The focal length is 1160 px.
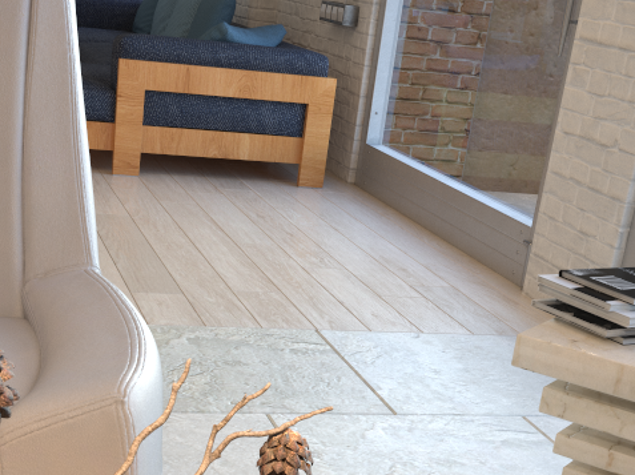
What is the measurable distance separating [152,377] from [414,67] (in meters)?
4.44

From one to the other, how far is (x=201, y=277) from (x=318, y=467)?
1585mm

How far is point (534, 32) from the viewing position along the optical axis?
4.67 metres

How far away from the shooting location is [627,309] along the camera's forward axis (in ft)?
6.50

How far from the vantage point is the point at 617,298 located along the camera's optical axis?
199 cm

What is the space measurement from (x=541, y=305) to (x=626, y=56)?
2001mm

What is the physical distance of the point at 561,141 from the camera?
4214mm

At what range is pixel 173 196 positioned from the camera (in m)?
5.37

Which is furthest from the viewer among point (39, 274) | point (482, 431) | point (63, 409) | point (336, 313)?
point (336, 313)

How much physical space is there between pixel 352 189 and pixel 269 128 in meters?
0.55

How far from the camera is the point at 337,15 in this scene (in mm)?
6331

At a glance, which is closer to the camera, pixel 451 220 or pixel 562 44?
pixel 562 44

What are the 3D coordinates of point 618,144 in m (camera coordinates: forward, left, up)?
(3.87, -0.95, 0.28)

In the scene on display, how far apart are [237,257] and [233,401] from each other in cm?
153

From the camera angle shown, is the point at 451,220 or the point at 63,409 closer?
the point at 63,409

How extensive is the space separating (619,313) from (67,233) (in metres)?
0.93

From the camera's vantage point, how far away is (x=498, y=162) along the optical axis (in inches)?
191

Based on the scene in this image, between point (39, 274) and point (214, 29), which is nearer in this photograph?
point (39, 274)

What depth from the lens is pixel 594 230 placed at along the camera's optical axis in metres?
3.96

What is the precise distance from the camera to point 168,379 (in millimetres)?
2980

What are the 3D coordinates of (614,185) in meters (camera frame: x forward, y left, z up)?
(3.87, -0.95, 0.15)

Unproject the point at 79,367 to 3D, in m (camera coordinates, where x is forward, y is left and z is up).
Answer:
(1.51, 0.31, -0.17)

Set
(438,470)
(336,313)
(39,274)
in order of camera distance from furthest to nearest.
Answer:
1. (336,313)
2. (438,470)
3. (39,274)
